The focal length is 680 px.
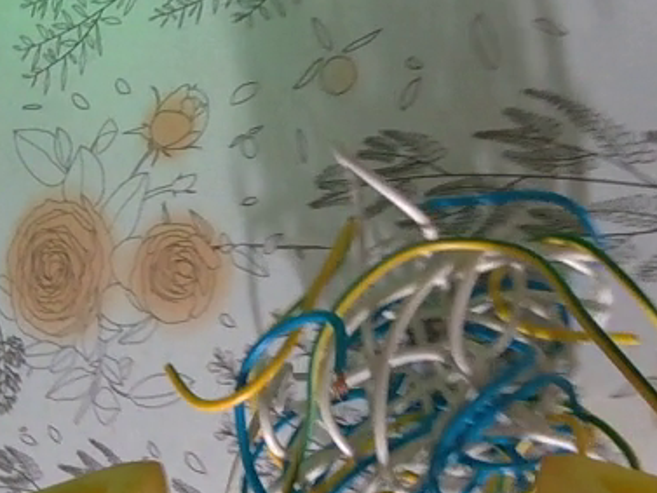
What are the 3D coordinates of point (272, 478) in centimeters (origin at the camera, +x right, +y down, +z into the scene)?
(-1.3, 5.4, 16.1)

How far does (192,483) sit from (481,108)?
114 millimetres

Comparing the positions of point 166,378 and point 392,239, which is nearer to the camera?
point 392,239

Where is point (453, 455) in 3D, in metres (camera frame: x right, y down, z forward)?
(0.024, 0.040, 0.129)

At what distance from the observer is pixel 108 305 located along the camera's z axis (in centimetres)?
18.6

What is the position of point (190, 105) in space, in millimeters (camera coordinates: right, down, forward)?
(-36, -37, 177)

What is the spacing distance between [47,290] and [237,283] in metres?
0.064

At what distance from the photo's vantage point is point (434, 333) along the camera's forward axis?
141 mm

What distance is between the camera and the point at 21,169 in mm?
202

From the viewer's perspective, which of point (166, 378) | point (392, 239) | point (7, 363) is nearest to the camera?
point (392, 239)

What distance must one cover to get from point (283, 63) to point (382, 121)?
0.101 feet

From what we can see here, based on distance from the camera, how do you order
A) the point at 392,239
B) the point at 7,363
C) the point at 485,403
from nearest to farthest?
the point at 485,403 < the point at 392,239 < the point at 7,363

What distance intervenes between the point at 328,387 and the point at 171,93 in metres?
0.089

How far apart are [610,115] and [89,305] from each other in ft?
0.460

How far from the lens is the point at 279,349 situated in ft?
0.507

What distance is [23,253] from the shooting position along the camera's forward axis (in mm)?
200

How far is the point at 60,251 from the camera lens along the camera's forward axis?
194mm

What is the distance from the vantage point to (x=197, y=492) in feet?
0.560

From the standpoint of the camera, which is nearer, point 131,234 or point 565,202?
point 565,202

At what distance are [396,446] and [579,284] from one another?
49 mm

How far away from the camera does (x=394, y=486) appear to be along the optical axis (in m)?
0.135

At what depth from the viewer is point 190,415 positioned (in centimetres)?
17.3

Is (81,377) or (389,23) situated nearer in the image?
(389,23)
